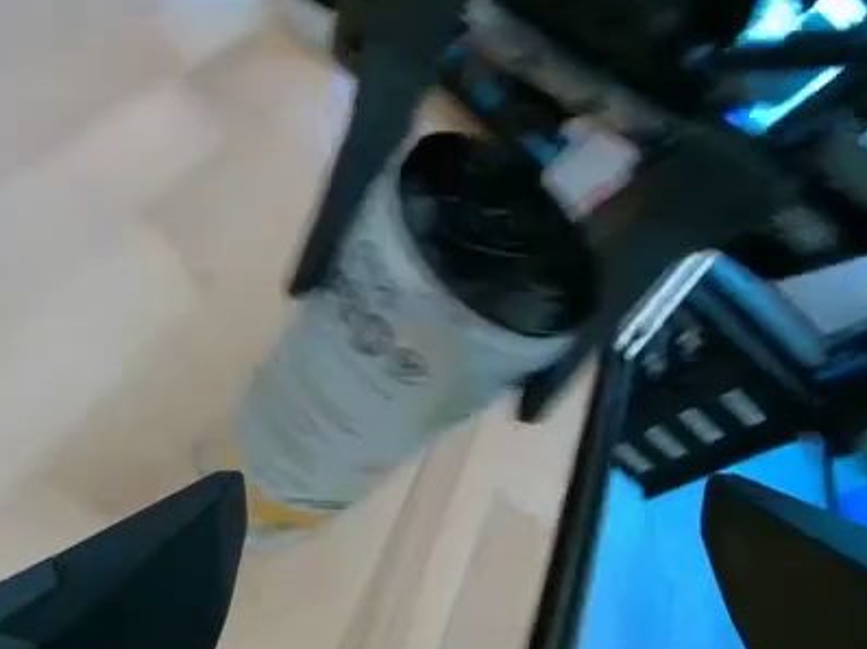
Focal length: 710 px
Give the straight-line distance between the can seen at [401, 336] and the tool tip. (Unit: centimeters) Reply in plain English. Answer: Straight-line range from the fingertips to the can seen at [401, 336]: 4.7 centimetres.
